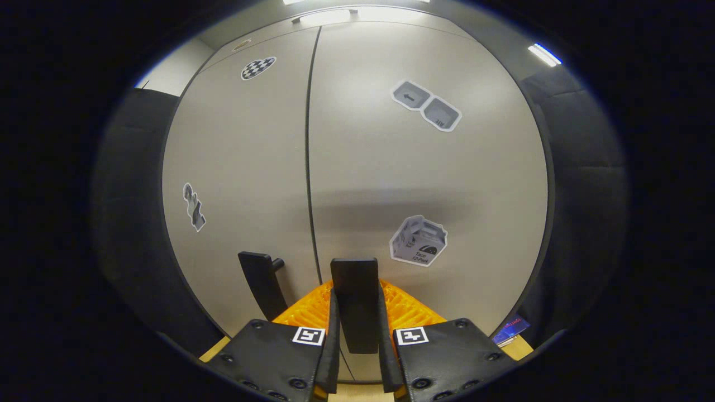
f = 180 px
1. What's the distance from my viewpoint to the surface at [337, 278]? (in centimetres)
10.8 centimetres
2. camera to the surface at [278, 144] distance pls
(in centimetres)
13.6 centimetres
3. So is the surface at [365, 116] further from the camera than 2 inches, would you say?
yes
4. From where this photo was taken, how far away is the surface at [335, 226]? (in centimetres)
14.1 centimetres
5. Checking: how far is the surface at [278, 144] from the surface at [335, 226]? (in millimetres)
93 millimetres
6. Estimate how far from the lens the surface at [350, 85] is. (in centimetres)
12.7 centimetres
